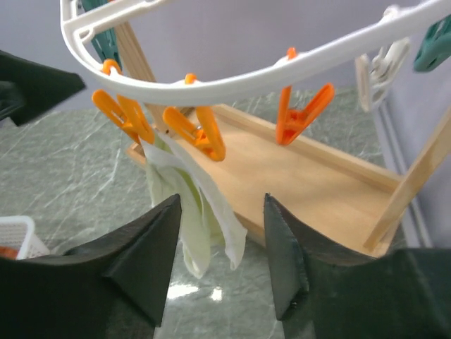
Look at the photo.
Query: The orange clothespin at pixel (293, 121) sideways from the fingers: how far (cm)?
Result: Right 4.8 cm
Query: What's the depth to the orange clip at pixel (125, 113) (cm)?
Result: Approximately 20.6 cm
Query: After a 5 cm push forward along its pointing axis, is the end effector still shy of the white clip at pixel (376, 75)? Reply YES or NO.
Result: YES
